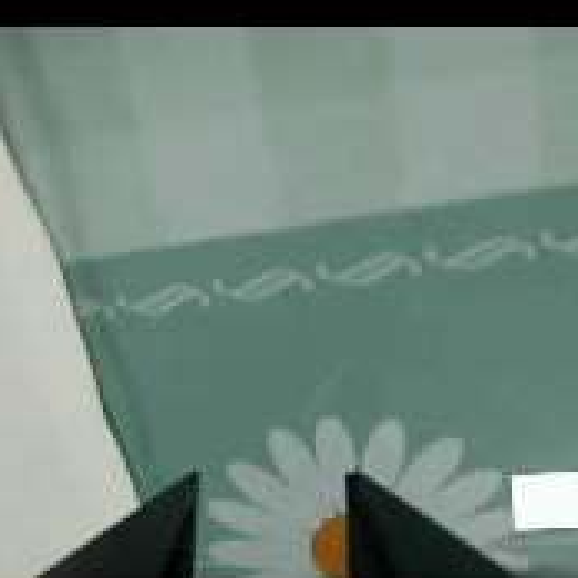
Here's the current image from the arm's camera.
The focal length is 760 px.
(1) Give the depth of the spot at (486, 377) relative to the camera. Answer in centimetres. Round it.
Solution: 25
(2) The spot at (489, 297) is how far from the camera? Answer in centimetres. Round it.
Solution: 24
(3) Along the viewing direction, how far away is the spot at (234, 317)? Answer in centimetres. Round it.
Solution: 26
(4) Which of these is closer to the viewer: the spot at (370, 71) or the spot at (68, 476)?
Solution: spot at (370, 71)
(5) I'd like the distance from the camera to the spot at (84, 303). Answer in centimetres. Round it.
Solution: 27
